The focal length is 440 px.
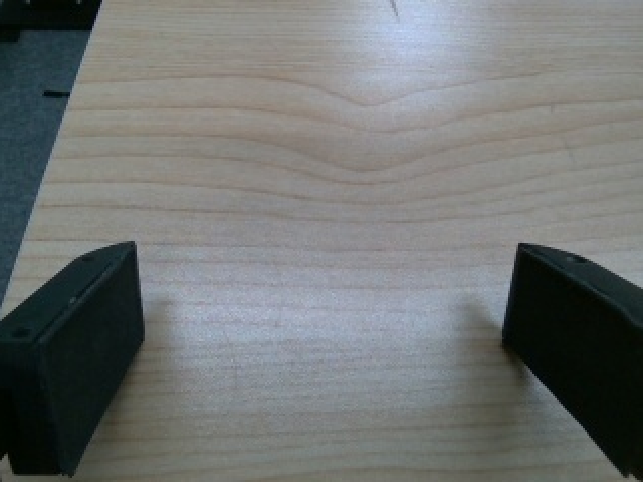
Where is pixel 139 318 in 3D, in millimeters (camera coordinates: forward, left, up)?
(90, 39, -17)

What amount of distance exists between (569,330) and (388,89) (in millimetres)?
92

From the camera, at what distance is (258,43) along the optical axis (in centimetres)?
14.7

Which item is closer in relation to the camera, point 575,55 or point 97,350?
point 97,350

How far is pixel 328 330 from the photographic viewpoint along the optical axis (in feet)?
0.333

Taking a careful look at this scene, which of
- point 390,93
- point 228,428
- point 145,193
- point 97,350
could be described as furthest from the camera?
point 390,93

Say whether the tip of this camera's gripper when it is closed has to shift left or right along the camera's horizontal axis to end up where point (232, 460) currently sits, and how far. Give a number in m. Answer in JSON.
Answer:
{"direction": "left", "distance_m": 0.018}

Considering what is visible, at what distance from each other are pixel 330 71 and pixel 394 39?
2.8 cm

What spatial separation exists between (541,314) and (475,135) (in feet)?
0.220

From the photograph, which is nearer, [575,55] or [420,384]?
[420,384]

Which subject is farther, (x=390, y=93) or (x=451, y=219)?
(x=390, y=93)

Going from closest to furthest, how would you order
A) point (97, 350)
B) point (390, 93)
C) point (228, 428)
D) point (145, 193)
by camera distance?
point (97, 350), point (228, 428), point (145, 193), point (390, 93)

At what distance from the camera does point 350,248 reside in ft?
0.368

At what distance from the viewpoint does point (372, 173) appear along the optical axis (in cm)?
12.4

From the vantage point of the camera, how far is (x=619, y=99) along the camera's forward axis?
0.470 feet

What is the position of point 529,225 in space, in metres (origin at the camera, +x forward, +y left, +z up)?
(0.119, -0.054, 0.004)

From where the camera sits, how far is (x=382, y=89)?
0.139m

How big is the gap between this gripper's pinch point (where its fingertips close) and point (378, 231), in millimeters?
18

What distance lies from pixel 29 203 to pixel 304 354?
0.925m

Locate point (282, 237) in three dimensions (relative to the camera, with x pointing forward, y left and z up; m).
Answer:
(0.112, 0.010, 0.001)

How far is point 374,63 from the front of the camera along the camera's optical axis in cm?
14.5

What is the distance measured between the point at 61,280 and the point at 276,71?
98 millimetres

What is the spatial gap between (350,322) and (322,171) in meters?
0.044

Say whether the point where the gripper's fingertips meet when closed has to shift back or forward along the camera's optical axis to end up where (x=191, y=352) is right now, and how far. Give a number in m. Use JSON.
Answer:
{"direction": "back", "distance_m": 0.017}

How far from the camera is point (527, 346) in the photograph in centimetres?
8.8

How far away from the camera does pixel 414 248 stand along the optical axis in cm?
11.3

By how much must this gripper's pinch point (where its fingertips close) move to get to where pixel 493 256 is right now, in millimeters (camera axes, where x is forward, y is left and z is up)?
(0, -43, 4)
